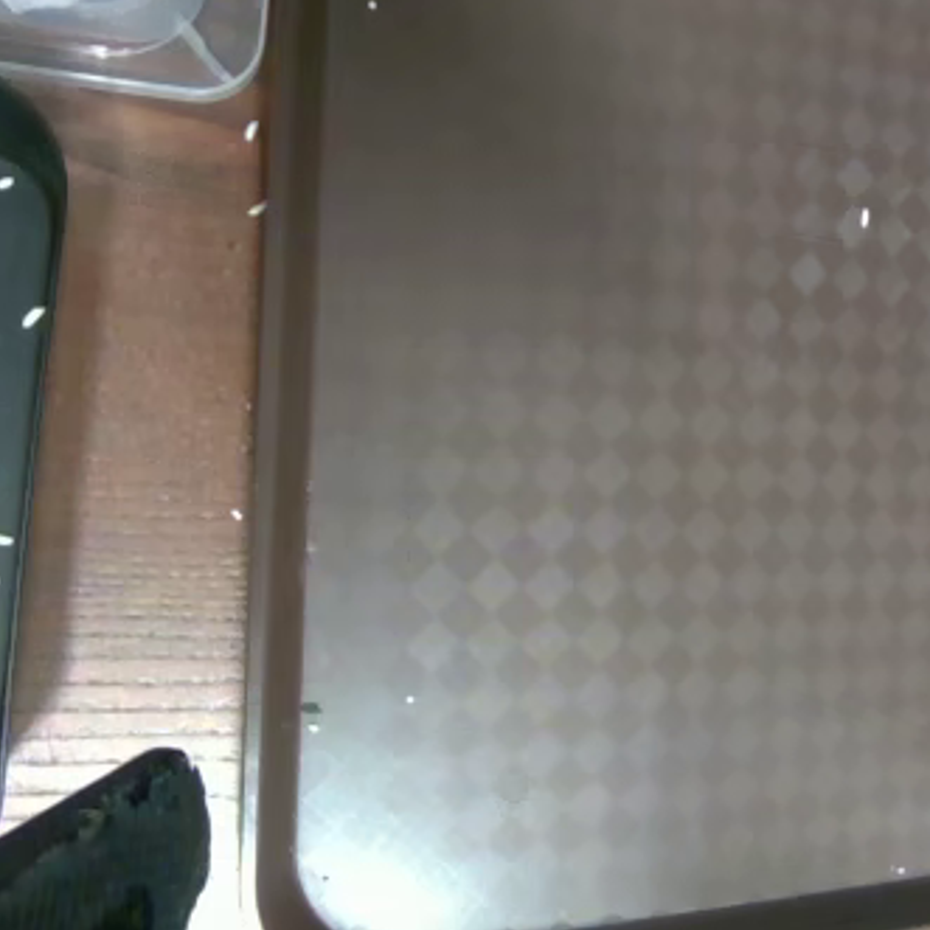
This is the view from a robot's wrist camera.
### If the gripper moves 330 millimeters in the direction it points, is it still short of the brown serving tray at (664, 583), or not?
No

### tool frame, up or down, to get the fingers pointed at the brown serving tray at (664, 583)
Down

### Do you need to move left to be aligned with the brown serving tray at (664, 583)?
No

